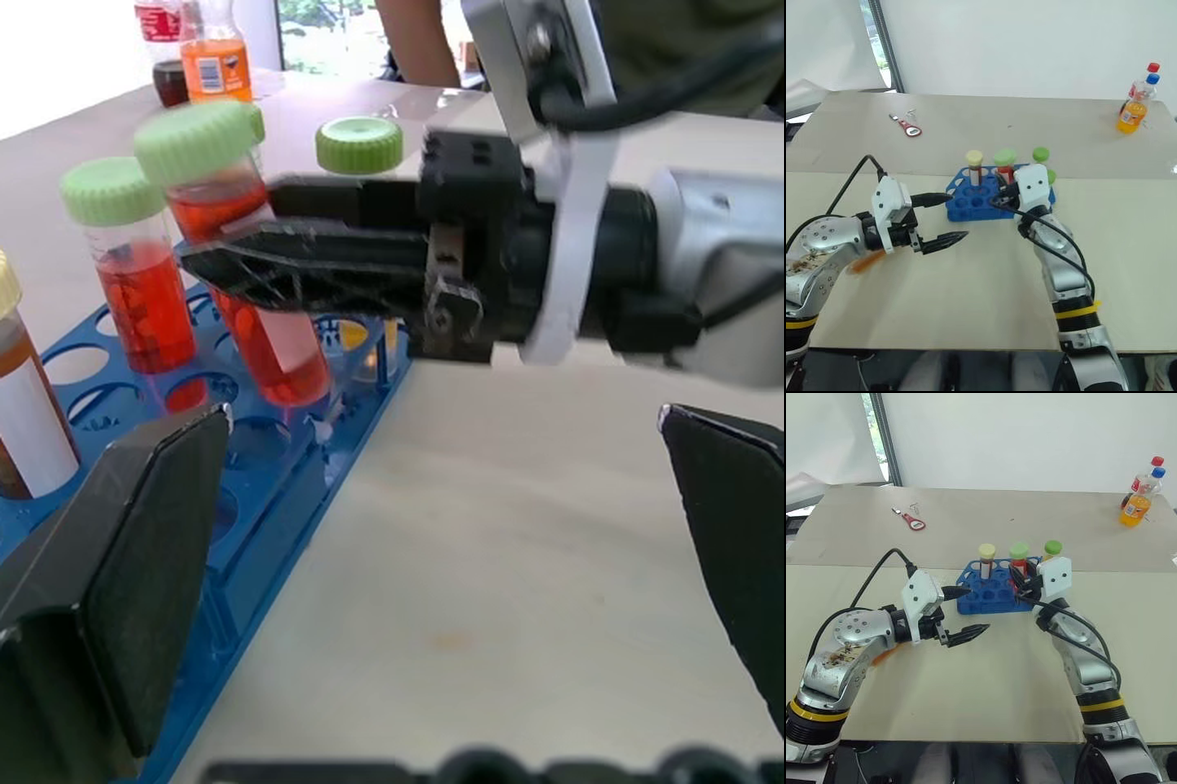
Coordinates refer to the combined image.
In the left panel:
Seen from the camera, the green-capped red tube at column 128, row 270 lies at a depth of 225 mm.
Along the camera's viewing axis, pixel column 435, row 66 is 808 mm out.
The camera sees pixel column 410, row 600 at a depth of 229 mm.
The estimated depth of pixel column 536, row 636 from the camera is 214 mm.
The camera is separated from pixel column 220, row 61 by 625 mm.
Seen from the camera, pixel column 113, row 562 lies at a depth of 63 mm.
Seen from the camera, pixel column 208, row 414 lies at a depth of 93 mm.
